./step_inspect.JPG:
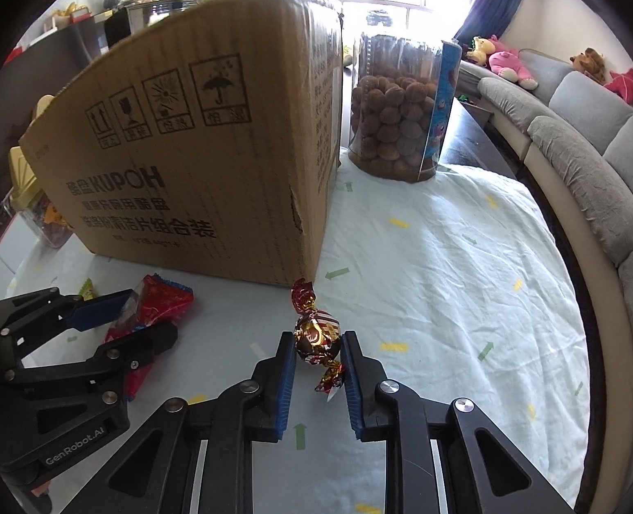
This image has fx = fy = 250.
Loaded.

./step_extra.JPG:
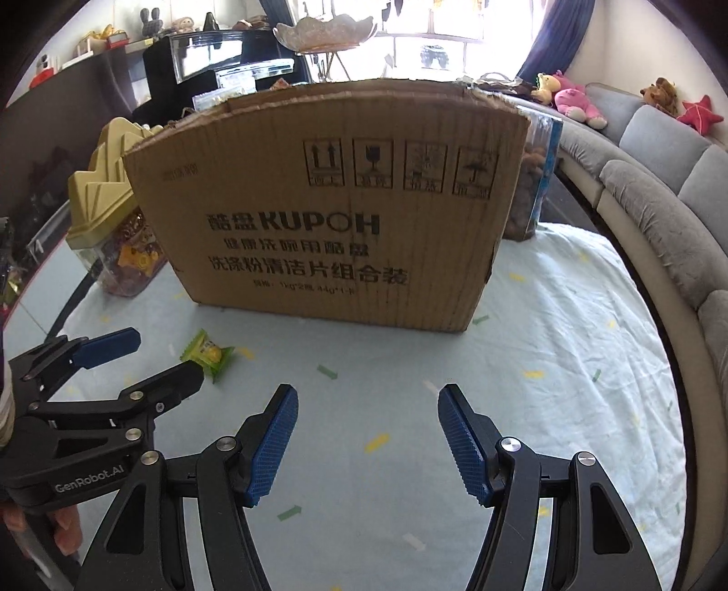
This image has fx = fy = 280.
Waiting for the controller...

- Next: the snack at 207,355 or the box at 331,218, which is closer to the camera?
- the box
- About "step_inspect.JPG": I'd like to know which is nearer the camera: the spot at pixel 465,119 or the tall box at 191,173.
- the tall box at 191,173
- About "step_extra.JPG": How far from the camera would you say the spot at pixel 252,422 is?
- ~87 mm
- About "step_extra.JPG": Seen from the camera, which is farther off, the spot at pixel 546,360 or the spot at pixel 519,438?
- the spot at pixel 546,360
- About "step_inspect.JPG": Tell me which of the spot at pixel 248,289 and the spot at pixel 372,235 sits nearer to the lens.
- the spot at pixel 248,289
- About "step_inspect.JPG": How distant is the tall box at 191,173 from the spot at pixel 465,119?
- ~494 mm
